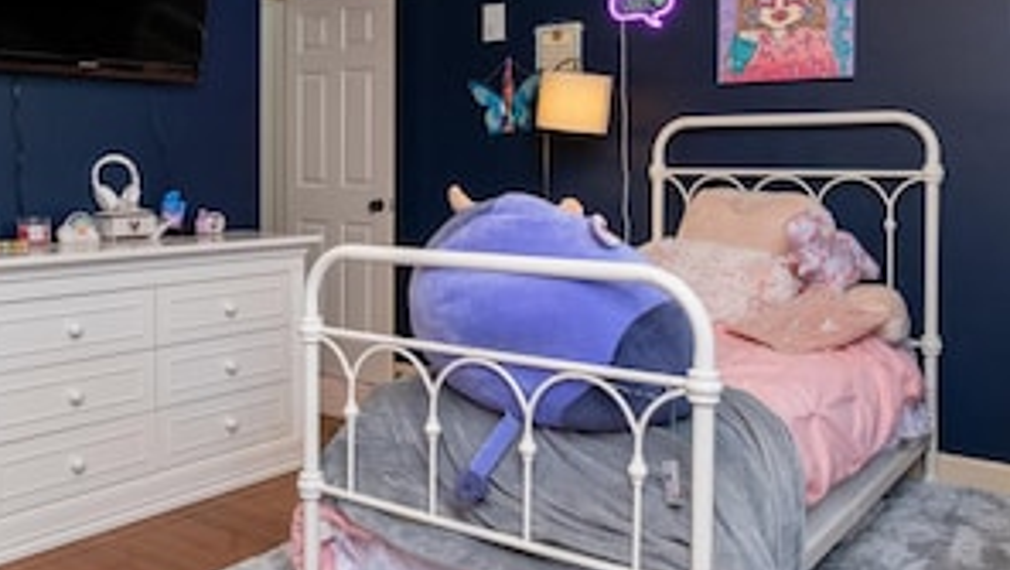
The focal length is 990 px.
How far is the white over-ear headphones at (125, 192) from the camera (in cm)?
351.2
